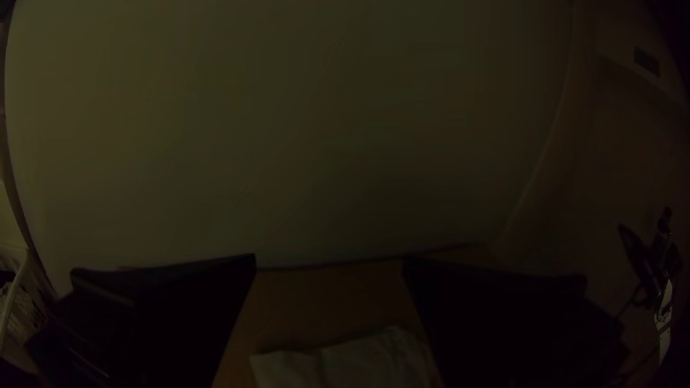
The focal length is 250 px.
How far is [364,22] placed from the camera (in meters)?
0.36

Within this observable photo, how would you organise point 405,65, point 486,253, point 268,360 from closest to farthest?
1. point 268,360
2. point 405,65
3. point 486,253

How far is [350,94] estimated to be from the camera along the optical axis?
0.43 m

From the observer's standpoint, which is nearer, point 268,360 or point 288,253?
point 268,360

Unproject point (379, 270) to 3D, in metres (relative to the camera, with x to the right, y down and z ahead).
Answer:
(0.138, 0.202, 0.651)

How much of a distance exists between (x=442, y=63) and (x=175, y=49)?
525 millimetres

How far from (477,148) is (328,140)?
0.46 m

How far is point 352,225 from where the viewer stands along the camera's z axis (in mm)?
604

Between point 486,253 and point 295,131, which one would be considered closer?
point 295,131

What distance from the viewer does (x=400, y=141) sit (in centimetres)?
52.4

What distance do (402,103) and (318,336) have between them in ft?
1.66

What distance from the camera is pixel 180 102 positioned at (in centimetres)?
33.9

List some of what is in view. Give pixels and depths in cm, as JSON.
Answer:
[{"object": "t-shirt", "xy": [345, 366], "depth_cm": 37.5}]

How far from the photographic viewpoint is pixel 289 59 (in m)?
0.37

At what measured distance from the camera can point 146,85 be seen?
11.75 inches

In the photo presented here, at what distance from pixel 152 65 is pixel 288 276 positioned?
0.53m

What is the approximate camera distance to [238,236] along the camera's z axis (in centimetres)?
51.4

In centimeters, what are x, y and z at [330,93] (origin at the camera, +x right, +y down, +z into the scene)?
(0.3, -18.7, 42.1)
